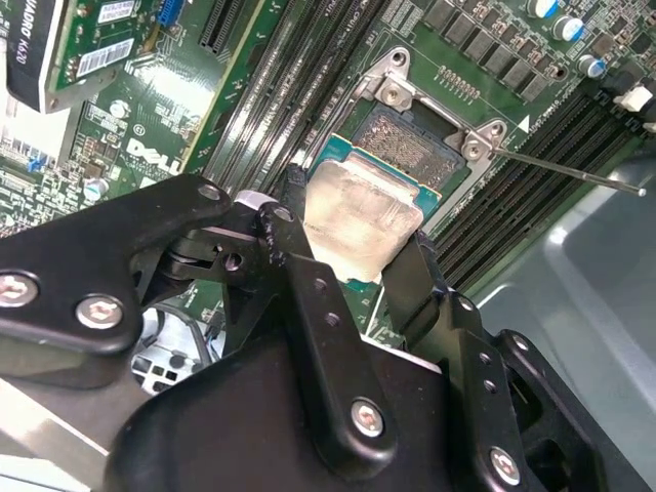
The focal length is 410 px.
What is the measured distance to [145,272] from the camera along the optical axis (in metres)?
0.087

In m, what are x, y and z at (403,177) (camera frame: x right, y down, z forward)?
(0.027, -0.023, 0.141)

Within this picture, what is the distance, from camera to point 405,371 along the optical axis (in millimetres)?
86

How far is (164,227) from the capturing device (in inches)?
3.37

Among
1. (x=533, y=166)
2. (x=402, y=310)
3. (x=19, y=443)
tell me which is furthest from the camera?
(x=533, y=166)

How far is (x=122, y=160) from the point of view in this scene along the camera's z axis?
195 mm

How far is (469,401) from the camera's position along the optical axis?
0.078m

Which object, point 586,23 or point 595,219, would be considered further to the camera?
point 595,219

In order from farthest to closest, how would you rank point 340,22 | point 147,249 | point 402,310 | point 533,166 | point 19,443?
point 533,166
point 340,22
point 402,310
point 147,249
point 19,443

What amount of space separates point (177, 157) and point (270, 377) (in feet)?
0.504

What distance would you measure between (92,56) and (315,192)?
0.077m

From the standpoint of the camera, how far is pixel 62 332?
55mm

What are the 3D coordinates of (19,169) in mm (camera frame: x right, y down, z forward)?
(-151, -37, 198)

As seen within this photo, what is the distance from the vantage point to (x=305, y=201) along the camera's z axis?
0.462ft

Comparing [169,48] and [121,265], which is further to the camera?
[169,48]

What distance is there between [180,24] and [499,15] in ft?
0.412

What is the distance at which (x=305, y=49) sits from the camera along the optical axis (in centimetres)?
16.4

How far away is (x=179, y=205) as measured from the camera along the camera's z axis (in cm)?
9.4

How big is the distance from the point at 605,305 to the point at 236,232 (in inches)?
6.31

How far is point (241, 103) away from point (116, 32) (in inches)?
2.35

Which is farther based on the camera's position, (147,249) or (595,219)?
(595,219)

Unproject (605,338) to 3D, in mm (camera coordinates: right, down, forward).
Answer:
(115, 39, 165)

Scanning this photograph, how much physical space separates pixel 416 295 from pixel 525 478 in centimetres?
6.9
